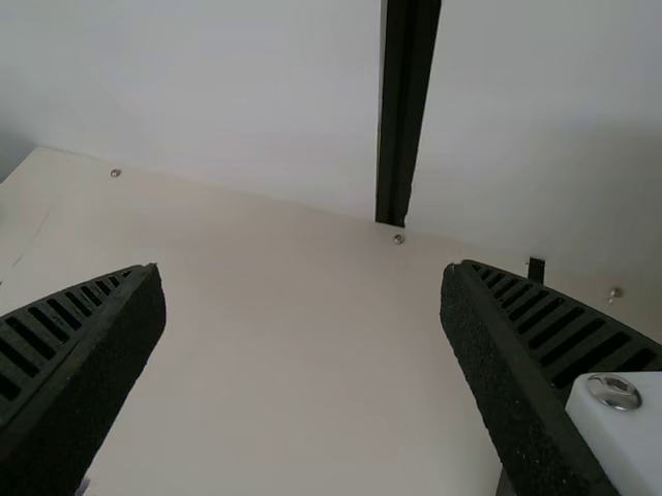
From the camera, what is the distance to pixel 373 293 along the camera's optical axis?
48.1 cm

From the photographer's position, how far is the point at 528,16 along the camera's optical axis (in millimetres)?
276

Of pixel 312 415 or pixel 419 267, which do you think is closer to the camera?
pixel 312 415

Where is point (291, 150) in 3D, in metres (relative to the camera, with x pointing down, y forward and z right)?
(-0.112, 0.470, -0.047)

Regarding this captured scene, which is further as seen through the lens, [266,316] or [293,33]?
[266,316]

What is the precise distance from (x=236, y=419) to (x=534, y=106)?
403mm

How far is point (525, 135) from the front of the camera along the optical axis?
354 millimetres

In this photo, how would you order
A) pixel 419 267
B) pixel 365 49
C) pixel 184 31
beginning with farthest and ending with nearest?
pixel 419 267 → pixel 184 31 → pixel 365 49

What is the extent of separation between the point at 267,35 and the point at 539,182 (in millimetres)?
288

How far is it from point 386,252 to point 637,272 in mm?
283

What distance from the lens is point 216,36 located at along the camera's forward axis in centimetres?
37.2

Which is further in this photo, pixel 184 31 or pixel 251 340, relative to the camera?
pixel 251 340

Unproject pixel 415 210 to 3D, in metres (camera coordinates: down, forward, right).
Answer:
(-0.045, 0.490, 0.101)

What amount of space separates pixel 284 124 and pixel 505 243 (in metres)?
0.292

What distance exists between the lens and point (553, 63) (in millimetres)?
296

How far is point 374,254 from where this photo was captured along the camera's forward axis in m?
0.508

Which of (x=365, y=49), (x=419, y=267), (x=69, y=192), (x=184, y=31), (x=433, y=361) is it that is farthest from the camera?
(x=69, y=192)

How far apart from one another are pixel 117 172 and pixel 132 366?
603 mm

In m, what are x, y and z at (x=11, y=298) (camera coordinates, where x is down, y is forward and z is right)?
(0.064, 0.505, -0.402)

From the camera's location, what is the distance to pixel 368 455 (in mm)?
392

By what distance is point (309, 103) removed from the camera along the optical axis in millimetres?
404

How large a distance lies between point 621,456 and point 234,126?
472 millimetres

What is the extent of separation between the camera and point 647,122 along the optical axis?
1.016 feet
